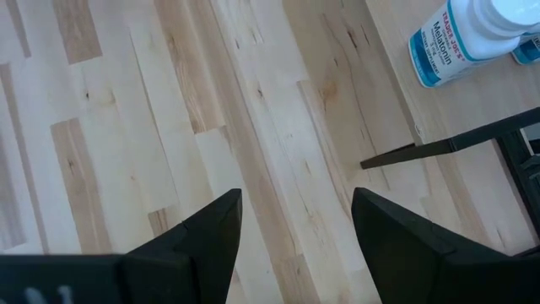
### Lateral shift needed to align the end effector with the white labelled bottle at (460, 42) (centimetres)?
11.8 cm right

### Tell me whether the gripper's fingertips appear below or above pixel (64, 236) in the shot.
Above

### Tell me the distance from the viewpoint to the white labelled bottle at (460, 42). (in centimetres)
18.4 cm

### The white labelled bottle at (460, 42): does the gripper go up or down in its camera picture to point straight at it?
Up

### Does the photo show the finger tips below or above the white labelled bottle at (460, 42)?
Below

